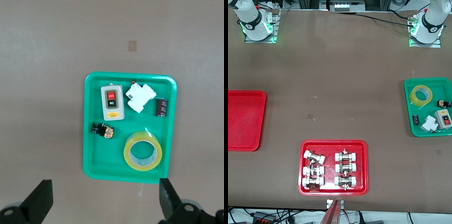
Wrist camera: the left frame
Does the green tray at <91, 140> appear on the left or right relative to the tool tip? left
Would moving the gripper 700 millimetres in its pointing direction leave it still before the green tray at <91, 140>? no
